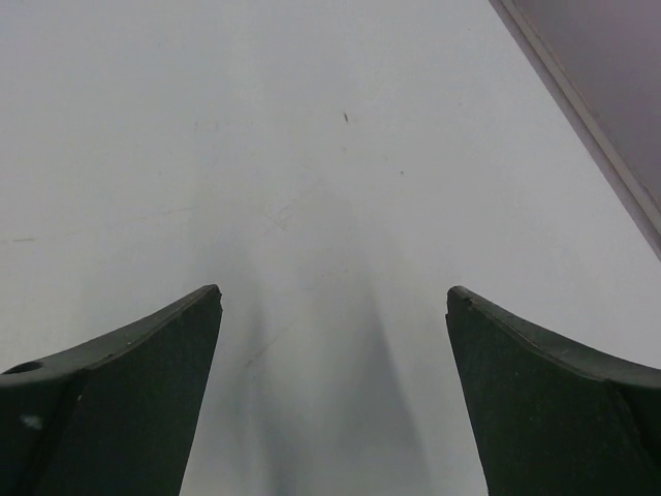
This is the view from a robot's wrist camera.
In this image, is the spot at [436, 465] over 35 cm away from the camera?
no
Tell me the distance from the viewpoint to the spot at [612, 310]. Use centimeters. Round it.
Roughly 23 cm from the viewpoint.
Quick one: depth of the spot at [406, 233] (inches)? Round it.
10 in or so.
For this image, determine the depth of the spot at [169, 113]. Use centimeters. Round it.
It's about 28 cm away.
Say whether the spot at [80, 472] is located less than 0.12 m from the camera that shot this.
yes
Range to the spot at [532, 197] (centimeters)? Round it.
Around 27 cm.
